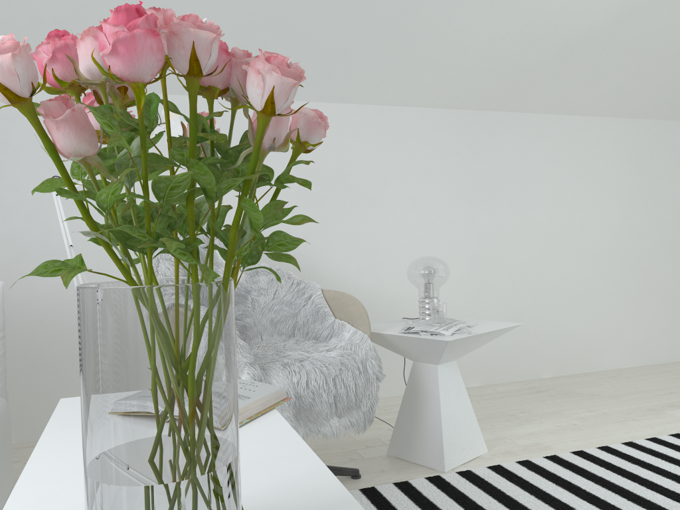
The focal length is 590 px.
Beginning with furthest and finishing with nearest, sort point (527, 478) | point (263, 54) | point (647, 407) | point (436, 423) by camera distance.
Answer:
point (647, 407) > point (436, 423) > point (527, 478) > point (263, 54)

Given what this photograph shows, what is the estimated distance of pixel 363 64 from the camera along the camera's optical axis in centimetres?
298

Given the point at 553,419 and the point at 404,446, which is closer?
the point at 404,446

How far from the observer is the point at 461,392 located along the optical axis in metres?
2.35

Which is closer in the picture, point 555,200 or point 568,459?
point 568,459

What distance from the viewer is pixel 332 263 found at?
3177 millimetres

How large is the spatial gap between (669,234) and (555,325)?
3.56 ft

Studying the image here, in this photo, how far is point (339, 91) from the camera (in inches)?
123

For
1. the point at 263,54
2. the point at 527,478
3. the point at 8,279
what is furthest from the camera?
the point at 8,279

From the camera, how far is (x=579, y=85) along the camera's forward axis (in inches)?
136

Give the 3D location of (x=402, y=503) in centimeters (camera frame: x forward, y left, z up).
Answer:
(193, -21, -81)

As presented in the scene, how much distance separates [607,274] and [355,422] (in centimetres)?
247

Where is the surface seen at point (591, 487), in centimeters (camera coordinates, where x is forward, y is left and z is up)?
(201, -86, -79)

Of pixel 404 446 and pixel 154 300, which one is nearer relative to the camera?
pixel 154 300

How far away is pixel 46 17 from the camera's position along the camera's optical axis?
242 centimetres

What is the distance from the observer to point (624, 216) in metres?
3.82

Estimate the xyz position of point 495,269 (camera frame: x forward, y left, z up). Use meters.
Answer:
(3.51, -0.93, -0.09)

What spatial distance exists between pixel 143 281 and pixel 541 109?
11.0 ft

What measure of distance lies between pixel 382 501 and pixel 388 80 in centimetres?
209

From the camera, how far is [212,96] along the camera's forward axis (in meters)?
0.68

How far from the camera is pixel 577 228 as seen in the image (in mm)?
3703

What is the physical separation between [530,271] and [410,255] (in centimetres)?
82

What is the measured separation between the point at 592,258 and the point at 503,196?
2.48 feet
